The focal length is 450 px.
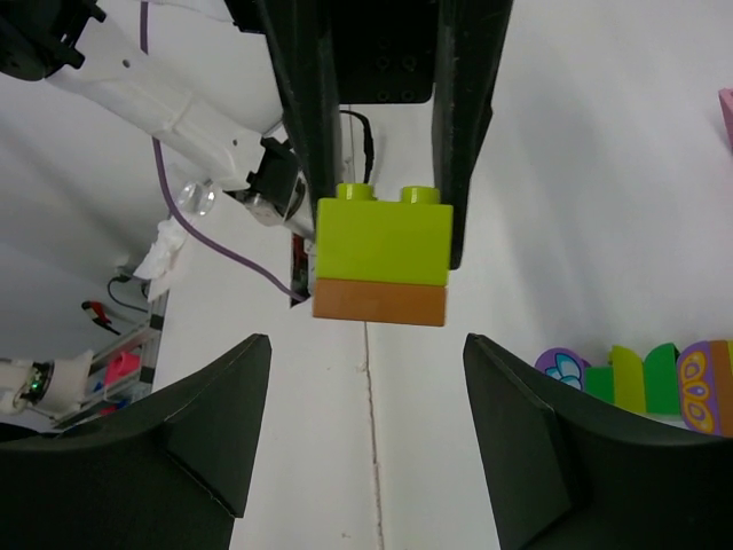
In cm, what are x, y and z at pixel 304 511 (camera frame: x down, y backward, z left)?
(25.1, -48.6, 7.7)

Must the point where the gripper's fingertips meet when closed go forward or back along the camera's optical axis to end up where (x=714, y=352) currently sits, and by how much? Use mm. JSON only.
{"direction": "forward", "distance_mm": 132}

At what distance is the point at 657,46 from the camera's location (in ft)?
1.36

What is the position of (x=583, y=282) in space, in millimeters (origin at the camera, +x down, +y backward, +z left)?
(2, -382, -178)

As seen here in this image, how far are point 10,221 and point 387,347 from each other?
111.5 centimetres

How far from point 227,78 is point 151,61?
0.45 meters

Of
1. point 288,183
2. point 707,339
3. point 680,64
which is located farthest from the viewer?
point 288,183

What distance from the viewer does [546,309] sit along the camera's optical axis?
1.295 feet

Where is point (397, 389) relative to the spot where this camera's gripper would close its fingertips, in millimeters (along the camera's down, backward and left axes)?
(91, -321, -27)

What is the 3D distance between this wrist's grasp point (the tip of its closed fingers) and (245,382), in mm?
43

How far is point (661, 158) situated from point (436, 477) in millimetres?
337

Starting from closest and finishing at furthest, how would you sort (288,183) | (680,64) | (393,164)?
(680,64) → (288,183) → (393,164)

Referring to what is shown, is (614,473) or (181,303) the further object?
(181,303)

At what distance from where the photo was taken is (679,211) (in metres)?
0.35

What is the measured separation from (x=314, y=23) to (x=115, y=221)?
4.046 ft

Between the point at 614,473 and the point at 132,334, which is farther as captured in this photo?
the point at 132,334

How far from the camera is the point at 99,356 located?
1.00 metres

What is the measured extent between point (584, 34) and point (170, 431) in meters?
0.55

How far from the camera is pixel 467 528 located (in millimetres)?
371

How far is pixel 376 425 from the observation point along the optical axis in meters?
0.47

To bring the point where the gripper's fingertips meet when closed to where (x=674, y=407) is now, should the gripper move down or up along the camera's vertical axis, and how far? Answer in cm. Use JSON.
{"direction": "down", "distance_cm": 5.9}

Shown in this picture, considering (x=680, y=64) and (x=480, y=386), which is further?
(x=680, y=64)

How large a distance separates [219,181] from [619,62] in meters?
0.43

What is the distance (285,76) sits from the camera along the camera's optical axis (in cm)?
12.5

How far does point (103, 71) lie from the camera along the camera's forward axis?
375 millimetres

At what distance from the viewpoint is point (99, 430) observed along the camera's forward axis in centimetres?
7.4

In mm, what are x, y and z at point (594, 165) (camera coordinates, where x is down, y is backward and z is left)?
(-106, -413, -203)
